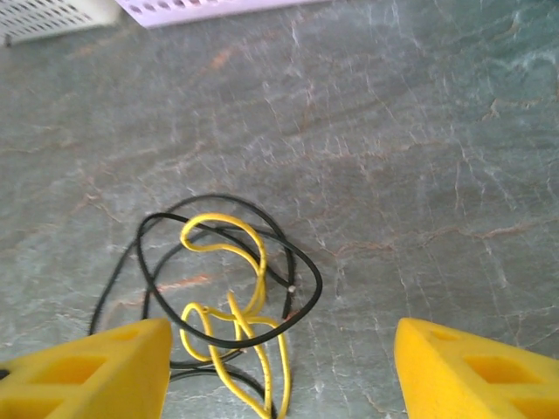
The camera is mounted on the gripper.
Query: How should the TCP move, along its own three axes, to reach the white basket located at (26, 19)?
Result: 24.1 cm left; 9.1 cm up; 29.5 cm forward
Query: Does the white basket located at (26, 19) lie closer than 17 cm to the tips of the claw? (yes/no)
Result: no
